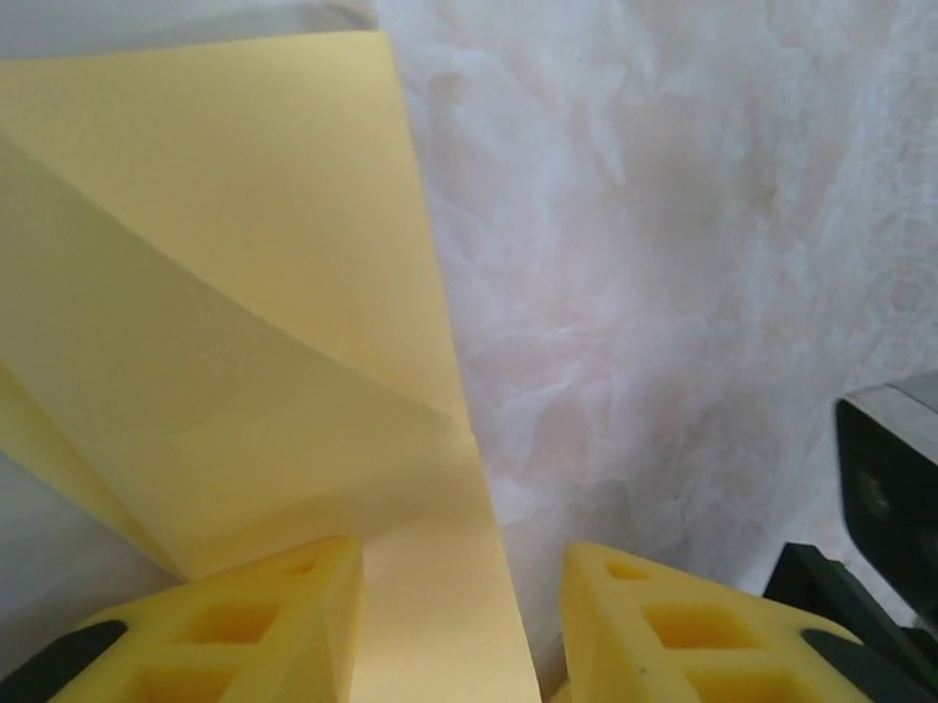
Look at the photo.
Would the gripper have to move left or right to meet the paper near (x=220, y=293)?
Pretty sure it's left.
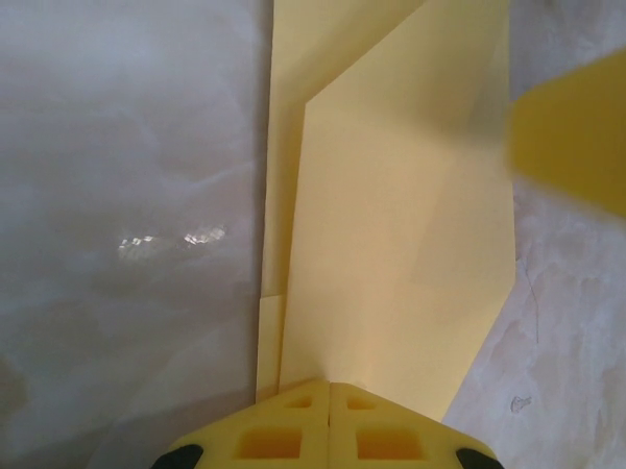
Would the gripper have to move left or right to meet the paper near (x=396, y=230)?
Pretty sure it's right.
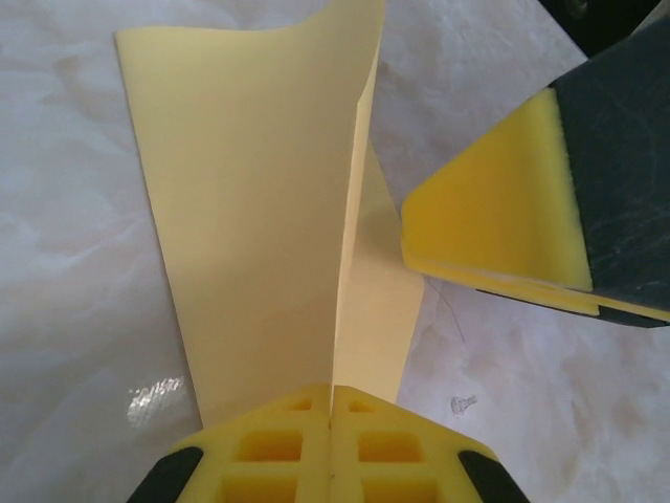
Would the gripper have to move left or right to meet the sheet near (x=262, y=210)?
Pretty sure it's left.
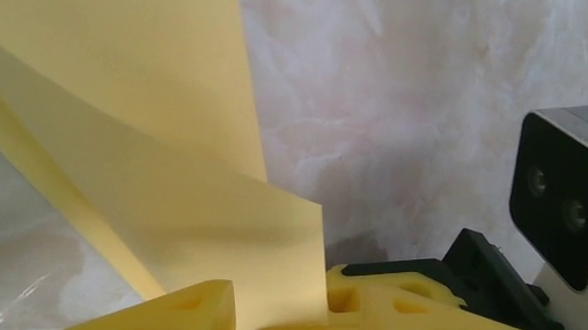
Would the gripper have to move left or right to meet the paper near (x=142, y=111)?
Pretty sure it's left.
